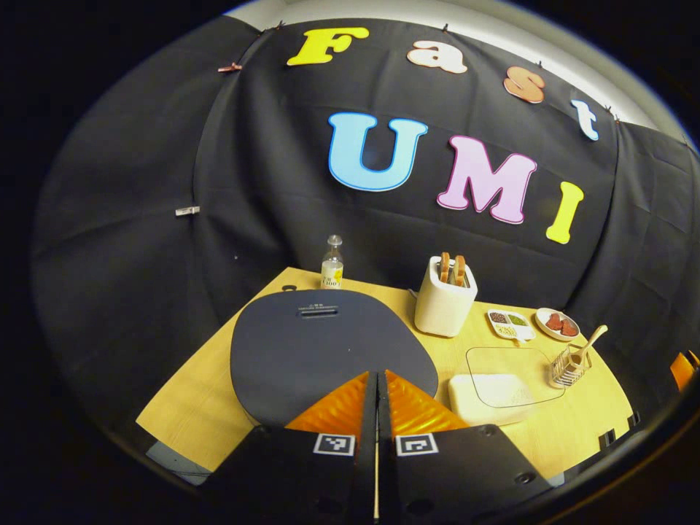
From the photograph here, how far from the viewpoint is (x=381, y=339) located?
0.249m

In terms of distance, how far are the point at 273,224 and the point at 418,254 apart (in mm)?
529

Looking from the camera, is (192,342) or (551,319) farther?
(192,342)

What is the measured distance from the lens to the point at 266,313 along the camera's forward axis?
0.275 meters

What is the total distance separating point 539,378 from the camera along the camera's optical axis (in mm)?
362

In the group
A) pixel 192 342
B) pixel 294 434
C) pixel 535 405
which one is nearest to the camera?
pixel 294 434

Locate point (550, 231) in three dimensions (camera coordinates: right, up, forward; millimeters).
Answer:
(750, 142, 634)

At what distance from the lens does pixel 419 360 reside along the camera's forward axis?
217mm

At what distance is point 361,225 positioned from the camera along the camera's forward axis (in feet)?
2.553

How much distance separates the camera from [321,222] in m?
0.782

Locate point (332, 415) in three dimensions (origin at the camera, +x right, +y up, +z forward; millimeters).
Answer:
(-11, -82, 88)

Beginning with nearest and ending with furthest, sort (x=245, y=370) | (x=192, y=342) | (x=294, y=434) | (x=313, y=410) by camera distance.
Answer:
(x=294, y=434) → (x=313, y=410) → (x=245, y=370) → (x=192, y=342)

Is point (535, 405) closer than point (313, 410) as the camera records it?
No

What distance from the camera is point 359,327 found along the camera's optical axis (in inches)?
10.56

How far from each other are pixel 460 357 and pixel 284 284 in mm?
577

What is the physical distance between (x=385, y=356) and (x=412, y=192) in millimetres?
637

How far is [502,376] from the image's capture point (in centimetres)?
38.9

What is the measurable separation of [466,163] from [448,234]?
28.9cm

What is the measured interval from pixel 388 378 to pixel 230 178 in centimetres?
88.8

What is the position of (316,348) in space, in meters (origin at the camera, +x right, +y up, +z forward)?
(-0.038, -0.102, 0.230)

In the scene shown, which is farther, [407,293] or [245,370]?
[407,293]

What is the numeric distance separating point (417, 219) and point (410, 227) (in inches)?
1.60

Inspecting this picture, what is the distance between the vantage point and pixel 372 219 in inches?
30.06
